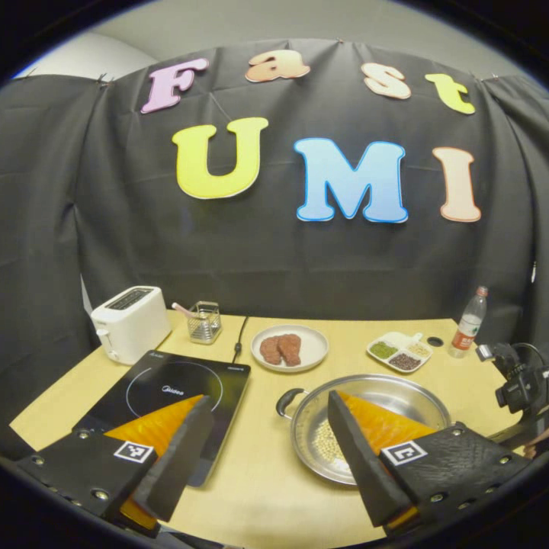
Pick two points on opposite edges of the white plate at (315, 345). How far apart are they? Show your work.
Real size ~ 21.6 cm
Opposite edges: (252, 348), (328, 348)
Apparent size = 328 - 252 = 76 px
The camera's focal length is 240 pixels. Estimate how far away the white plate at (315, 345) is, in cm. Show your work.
Depth = focal length * real size / apparent size = 240 * 21.6 / 76 = 68.2 cm
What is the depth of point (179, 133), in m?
0.731
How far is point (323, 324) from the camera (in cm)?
81.4
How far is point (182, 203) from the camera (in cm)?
81.8
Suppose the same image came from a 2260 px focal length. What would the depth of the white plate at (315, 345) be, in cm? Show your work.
Depth = focal length * real size / apparent size = 2260 * 21.6 / 76 = 642.3 cm
